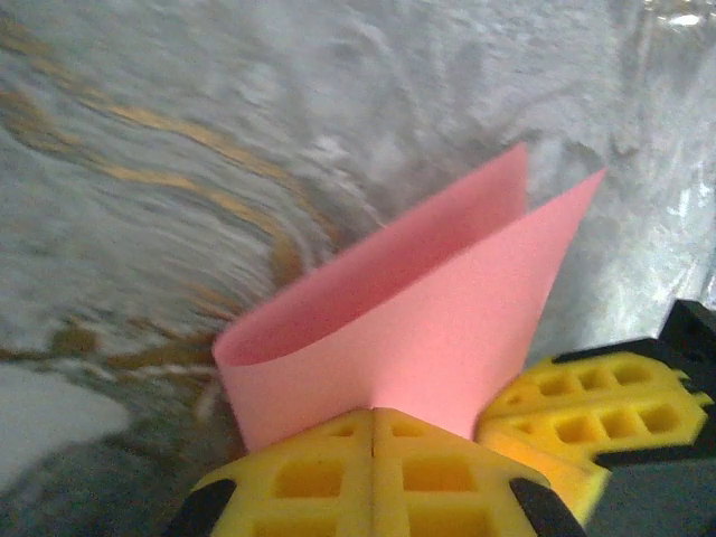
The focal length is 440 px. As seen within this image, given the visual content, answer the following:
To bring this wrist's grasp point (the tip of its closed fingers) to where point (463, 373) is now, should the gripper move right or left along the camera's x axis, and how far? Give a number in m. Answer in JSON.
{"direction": "right", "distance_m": 0.027}

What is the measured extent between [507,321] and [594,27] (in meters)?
0.09

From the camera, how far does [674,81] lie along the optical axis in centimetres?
20.0

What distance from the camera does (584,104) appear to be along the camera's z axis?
5.48 inches

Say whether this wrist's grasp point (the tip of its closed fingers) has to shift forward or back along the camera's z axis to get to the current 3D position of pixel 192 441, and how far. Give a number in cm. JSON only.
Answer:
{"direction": "back", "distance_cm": 2.3}

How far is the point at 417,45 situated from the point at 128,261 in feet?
0.20

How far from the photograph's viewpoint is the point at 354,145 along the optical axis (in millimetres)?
76

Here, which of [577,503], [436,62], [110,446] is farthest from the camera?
[577,503]

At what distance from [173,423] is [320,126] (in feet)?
0.17

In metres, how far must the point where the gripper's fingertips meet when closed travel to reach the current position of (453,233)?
0.05

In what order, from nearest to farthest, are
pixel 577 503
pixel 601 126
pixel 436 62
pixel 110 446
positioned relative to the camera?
1. pixel 110 446
2. pixel 436 62
3. pixel 577 503
4. pixel 601 126

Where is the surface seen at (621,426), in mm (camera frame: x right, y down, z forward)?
(77, 47, 129)

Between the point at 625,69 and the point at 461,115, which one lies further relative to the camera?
the point at 625,69

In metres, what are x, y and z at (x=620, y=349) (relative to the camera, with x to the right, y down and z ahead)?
(0.091, 0.028, 0.154)

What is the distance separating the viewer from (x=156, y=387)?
0.06m

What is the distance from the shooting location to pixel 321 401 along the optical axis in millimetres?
84

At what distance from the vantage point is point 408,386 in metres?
0.10

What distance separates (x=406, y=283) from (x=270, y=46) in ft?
0.18

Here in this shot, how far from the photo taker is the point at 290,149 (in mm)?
68

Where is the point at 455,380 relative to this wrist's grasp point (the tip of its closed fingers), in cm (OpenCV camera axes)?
(2.4, -0.4, 2.9)

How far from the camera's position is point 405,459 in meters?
0.07

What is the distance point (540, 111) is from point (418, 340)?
7.2 cm

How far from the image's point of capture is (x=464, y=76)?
0.09 metres

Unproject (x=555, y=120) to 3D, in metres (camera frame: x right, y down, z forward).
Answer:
(0.056, -0.044, 0.128)

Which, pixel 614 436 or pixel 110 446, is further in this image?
pixel 614 436

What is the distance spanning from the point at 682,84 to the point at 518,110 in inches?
6.42

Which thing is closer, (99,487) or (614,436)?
(99,487)
